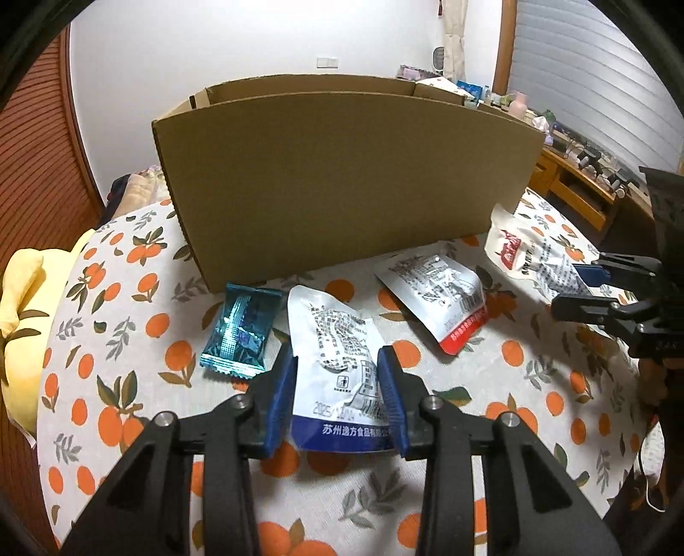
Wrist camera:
Operator: Depth estimate for the teal candy wrapper located at 240,334, please. I need it in mm.
Robot: Approximately 135 millimetres.
Operator: Depth estimate for the box located at 342,171, please. I need it in mm.
Robot: Approximately 136 millimetres.
Operator: Depth estimate for the surface at 432,396, please. I need it in mm.
Robot: Approximately 77 millimetres.
Operator: Depth estimate for the surface at 206,405, please. I need it in mm.
Robot: Approximately 118 millimetres.
Operator: Depth estimate for the surface at 415,353, please. I need it in mm.
Robot: Approximately 149 millimetres.
Operator: Depth estimate for the surface at 445,355, please. I need it in mm.
Robot: Approximately 148 millimetres.
